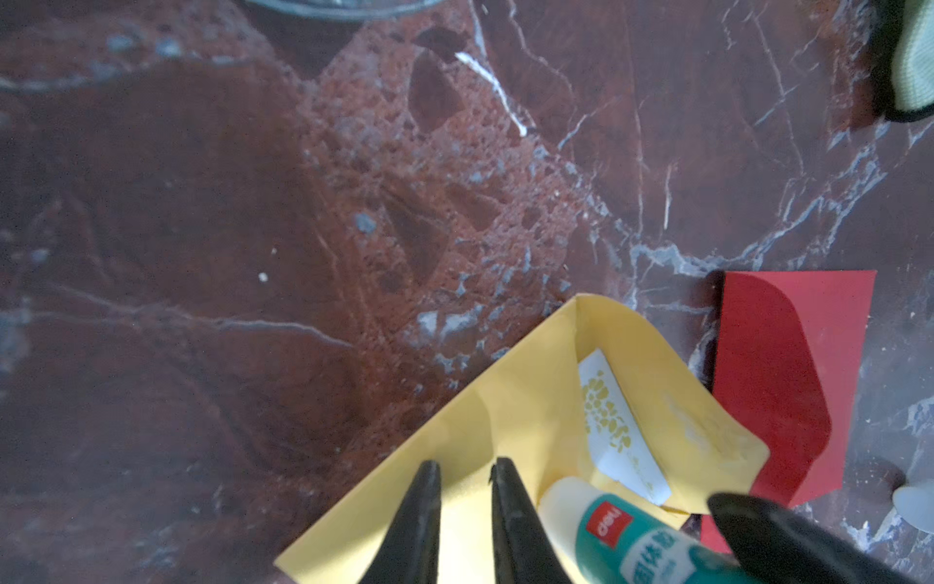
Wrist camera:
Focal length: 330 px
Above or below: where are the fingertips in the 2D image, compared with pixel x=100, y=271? In the 2D image, the fingertips are below pixel x=100, y=271.
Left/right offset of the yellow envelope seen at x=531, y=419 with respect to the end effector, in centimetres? That's 2.1 centimetres right.
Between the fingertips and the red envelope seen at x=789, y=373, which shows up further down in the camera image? In the camera image, the fingertips appear further down.
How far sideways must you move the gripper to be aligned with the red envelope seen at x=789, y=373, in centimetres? Something like 11.9 centimetres right.
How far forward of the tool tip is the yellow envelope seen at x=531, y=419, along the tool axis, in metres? Something like 0.013 metres.
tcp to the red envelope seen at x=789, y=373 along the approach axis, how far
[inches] About 1.3 inches.
